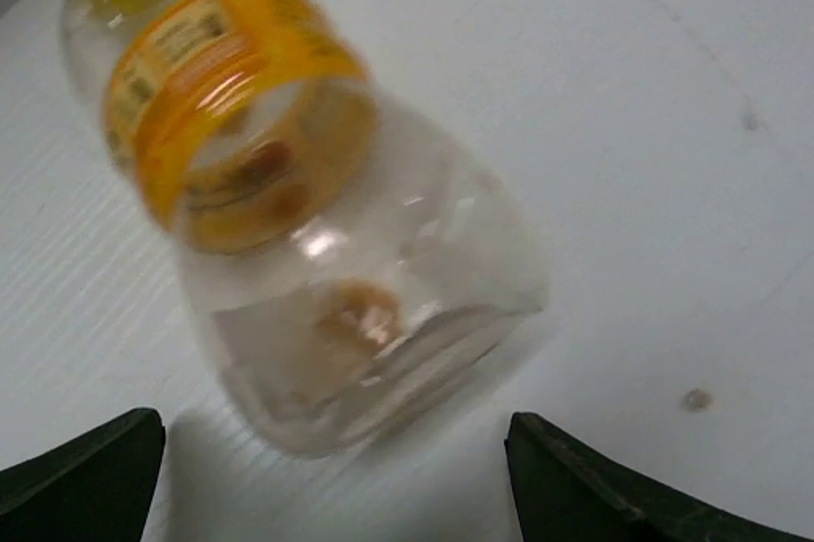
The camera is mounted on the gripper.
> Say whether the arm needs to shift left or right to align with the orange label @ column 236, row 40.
left
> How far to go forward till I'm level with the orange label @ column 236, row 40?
about 1.4 in
